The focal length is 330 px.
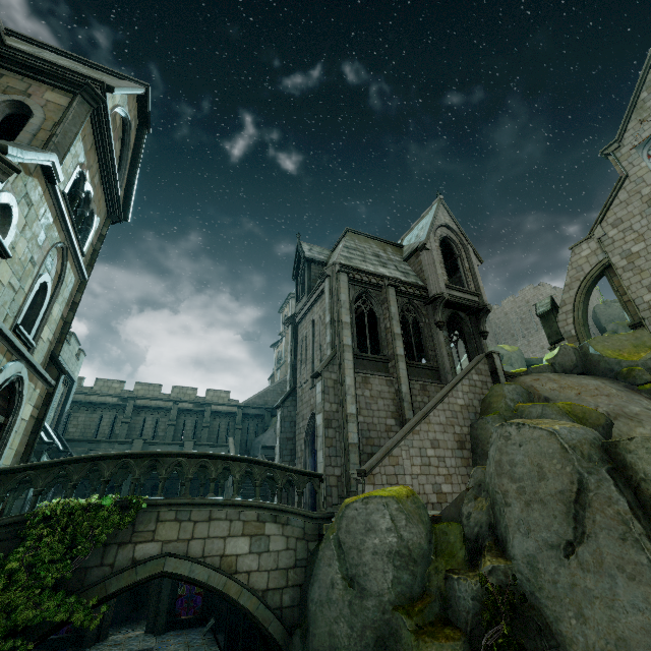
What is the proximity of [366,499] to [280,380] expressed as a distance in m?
26.8

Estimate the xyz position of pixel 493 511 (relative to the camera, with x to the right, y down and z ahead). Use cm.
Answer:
(410, 452, 792)

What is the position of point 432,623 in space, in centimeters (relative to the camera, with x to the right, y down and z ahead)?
(224, 621, 679)

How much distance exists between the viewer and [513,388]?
49.1 feet

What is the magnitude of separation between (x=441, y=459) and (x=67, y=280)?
1628 centimetres

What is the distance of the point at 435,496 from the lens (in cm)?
1258

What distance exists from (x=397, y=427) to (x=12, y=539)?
13665 millimetres

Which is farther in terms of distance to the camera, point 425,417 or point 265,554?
point 425,417

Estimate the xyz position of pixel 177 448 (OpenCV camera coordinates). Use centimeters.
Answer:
(-1152, 954, 2533)

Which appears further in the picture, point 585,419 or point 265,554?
point 585,419

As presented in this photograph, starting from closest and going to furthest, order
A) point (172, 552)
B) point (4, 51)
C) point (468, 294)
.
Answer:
point (172, 552) < point (4, 51) < point (468, 294)

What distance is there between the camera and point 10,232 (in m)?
8.20

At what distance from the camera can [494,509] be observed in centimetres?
782

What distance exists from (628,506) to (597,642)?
2.28 meters

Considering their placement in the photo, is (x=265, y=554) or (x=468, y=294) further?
(x=468, y=294)

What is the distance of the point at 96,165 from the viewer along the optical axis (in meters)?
12.9

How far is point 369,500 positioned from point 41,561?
745 centimetres

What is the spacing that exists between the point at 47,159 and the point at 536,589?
49.6 feet

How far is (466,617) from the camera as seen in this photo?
21.5 feet

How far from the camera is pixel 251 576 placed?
28.6 ft

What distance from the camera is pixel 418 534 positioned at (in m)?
7.97

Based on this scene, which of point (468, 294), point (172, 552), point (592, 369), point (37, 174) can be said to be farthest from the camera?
point (468, 294)

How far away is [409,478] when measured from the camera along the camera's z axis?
12.5 metres
